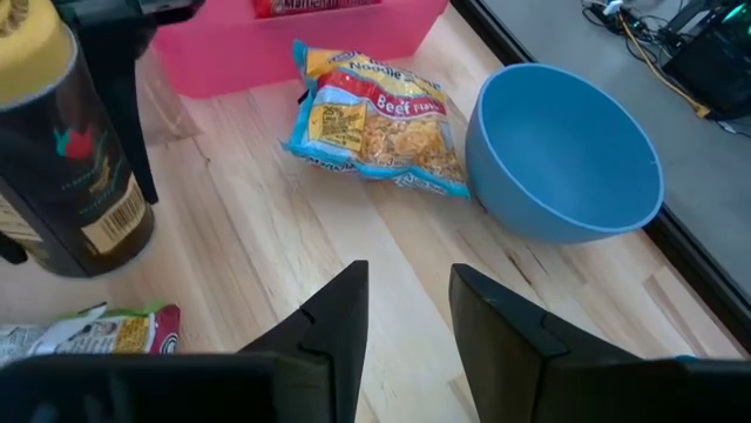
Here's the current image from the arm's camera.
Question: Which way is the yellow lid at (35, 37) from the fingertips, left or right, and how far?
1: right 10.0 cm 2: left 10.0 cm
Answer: 2

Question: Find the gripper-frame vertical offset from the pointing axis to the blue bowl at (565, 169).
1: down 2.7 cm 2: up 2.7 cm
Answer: 1

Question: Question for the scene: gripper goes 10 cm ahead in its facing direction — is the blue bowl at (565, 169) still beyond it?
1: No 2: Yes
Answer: 2

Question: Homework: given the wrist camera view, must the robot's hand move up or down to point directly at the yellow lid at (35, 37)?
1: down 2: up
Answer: 2

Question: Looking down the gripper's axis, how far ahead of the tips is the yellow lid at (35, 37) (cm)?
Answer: 1.4 cm

